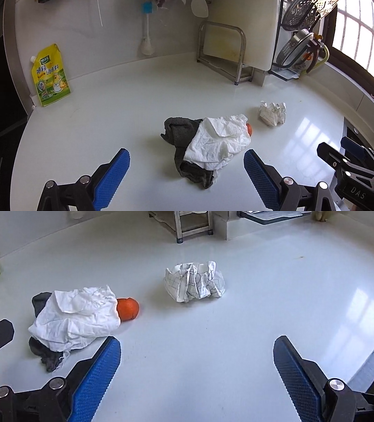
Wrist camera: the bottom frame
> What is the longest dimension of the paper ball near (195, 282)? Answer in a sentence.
At full length, the paper ball near (195, 282) measures close to 3.0 inches.
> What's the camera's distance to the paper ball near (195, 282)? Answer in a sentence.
The camera sees the paper ball near (195, 282) at a depth of 10.0 inches.
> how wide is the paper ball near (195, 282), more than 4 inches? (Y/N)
N
